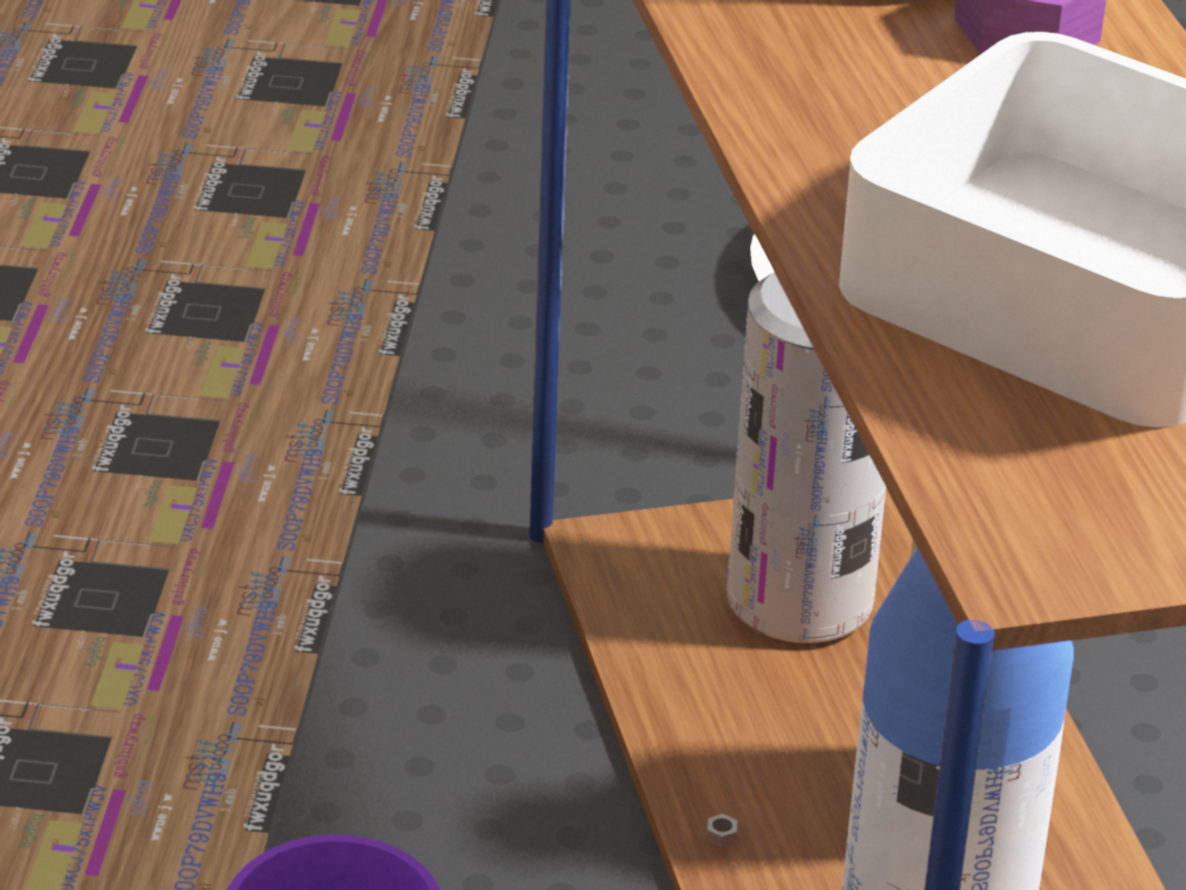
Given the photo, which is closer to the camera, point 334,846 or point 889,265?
point 889,265

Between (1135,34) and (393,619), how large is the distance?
365mm

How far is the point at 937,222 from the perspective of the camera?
2.843ft

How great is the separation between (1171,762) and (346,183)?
1.754 m

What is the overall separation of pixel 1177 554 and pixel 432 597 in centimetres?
47.4

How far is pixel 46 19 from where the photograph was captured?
3.068m

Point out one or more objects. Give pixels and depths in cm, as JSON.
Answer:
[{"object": "can", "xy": [799, 489], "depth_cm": 117.5}]

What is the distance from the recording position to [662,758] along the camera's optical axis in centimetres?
116.6

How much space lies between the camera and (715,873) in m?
1.121

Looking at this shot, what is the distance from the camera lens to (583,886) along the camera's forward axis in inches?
44.22

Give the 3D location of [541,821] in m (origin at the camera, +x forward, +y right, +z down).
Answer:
(1.148, -0.017, 0.126)

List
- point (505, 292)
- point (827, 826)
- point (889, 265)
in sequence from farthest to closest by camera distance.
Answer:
1. point (505, 292)
2. point (827, 826)
3. point (889, 265)

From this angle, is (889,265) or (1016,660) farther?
(1016,660)

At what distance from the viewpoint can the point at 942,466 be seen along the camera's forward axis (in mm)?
841

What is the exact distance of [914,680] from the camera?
38.70 inches

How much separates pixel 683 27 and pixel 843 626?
280 millimetres

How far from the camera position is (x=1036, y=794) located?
3.313ft

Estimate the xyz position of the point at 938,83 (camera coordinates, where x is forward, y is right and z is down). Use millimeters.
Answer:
(995, 101, -105)
